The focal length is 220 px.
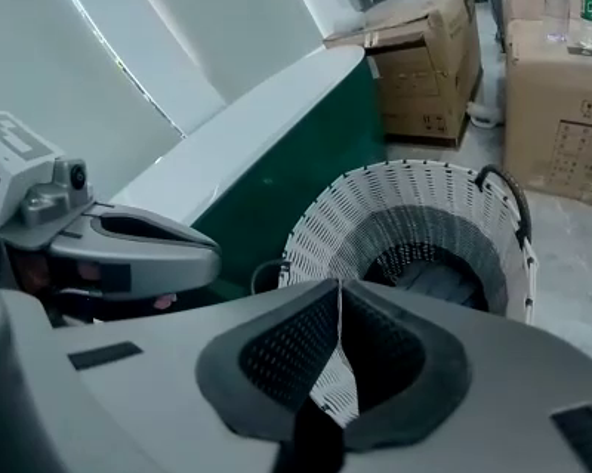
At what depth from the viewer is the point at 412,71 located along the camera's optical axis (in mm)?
507

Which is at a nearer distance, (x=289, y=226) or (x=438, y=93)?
(x=289, y=226)

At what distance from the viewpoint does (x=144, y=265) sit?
12.6cm

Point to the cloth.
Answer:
(438,277)

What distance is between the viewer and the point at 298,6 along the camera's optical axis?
2.702 ft

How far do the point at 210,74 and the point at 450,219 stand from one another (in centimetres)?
108.3

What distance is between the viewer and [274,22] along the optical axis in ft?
2.717

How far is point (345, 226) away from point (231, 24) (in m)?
1.060

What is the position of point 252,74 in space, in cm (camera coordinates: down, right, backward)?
(-76.9, -25.1, -92.2)

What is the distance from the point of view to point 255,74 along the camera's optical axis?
0.930 meters

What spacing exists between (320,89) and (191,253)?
411mm

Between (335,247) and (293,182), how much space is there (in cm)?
18.3

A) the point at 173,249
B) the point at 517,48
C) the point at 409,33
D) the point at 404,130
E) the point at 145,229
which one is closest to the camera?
the point at 173,249

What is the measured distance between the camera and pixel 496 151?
57.5 centimetres

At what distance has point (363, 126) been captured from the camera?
500 mm

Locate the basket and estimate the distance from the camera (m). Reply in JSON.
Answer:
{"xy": [313, 232], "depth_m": 0.451}

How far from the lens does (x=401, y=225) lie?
513 mm

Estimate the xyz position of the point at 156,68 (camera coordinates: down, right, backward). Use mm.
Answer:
(-550, -540, -620)

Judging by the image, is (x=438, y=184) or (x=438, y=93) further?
(x=438, y=93)
